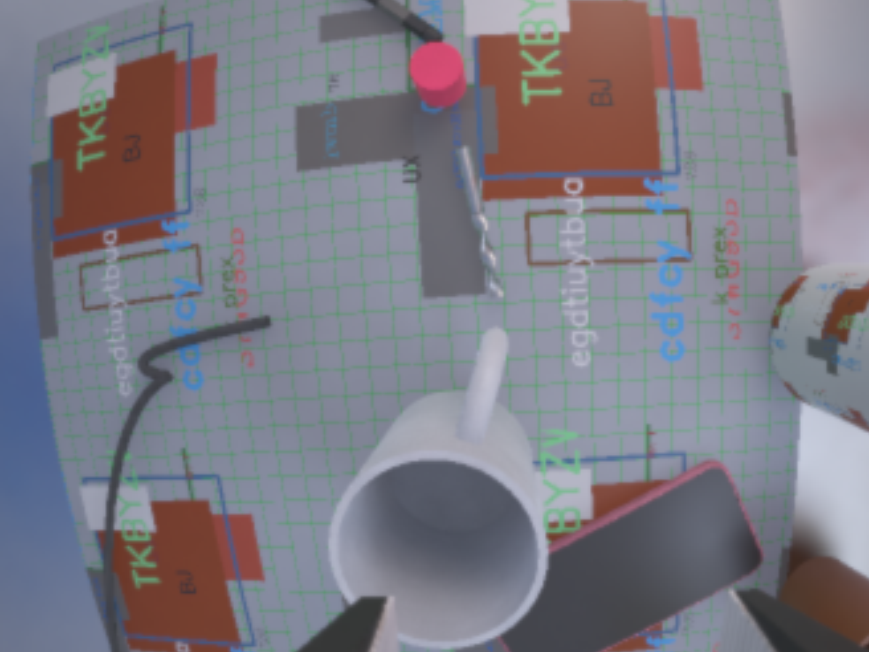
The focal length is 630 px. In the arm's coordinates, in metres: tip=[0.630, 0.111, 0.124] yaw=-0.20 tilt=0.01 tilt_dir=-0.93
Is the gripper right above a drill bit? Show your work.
Drill bit: at (478, 218)
Where the gripper would land: (522, 405)
Gap right in the image ~ -0.021 m
Gap up in the image ~ 0.088 m
Image right, in the arm's axes = (cos(yaw), sin(yaw)) = (cos(-0.20), sin(-0.20)) = (0.980, -0.199)
Image up, in the arm's axes = (-sin(yaw), cos(yaw)) = (0.199, 0.980)
Move = gap right * image right + gap up * image up = -0.021 * (0.980, -0.199) + 0.088 * (0.199, 0.980) = (-0.003, 0.090) m
Goal = tip + move = (0.630, 0.111) + (-0.003, 0.090) = (0.627, 0.201) m
Length of the move = sqrt((-0.003)**2 + 0.090**2) = 0.090 m
Lined up (within 0.02 m)? 0.090 >= 0.02, so no
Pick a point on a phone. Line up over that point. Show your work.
Phone: at (637, 571)
Where the gripper would land: (522, 405)
Gap right in the image ~ 0.060 m
Gap up in the image ~ -0.084 m
Image right, in the arm's axes = (cos(yaw), sin(yaw)) = (cos(-0.20), sin(-0.20)) = (0.980, -0.199)
Image up, in the arm's axes = (-sin(yaw), cos(yaw)) = (0.199, 0.980)
Move = gap right * image right + gap up * image up = 0.060 * (0.980, -0.199) + (-0.084) * (0.199, 0.980) = (0.042, -0.094) m
Goal = tip + move = (0.630, 0.111) + (0.042, -0.094) = (0.672, 0.017) m
Length of the move = sqrt(0.042**2 + (-0.094)**2) = 0.103 m
Already lined up (within 0.02 m)? 0.103 >= 0.02, so no
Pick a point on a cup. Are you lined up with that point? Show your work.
Cup: at (867, 616)
Where the gripper would land: (522, 405)
Gap right in the image ~ 0.156 m
Gap up in the image ~ -0.082 m
Image right, in the arm's axes = (cos(yaw), sin(yaw)) = (cos(-0.20), sin(-0.20)) = (0.980, -0.199)
Image up, in the arm's axes = (-sin(yaw), cos(yaw)) = (0.199, 0.980)
Move = gap right * image right + gap up * image up = 0.156 * (0.980, -0.199) + (-0.082) * (0.199, 0.980) = (0.137, -0.111) m
Goal = tip + move = (0.630, 0.111) + (0.137, -0.111) = (0.767, 0.000) m
Length of the move = sqrt(0.137**2 + (-0.111)**2) = 0.176 m
Lined up (within 0.02 m)? 0.176 >= 0.02, so no
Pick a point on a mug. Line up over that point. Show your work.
Mug: at (446, 515)
Where the gripper would land: (522, 405)
Gap right in the image ~ -0.037 m
Gap up in the image ~ -0.054 m
Image right, in the arm's axes = (cos(yaw), sin(yaw)) = (cos(-0.20), sin(-0.20)) = (0.980, -0.199)
Image up, in the arm's axes = (-sin(yaw), cos(yaw)) = (0.199, 0.980)
Move = gap right * image right + gap up * image up = -0.037 * (0.980, -0.199) + (-0.054) * (0.199, 0.980) = (-0.047, -0.046) m
Goal = tip + move = (0.630, 0.111) + (-0.047, -0.046) = (0.583, 0.065) m
Length of the move = sqrt((-0.047)**2 + (-0.046)**2) = 0.066 m
Already lined up (within 0.02 m)? 0.066 >= 0.02, so no
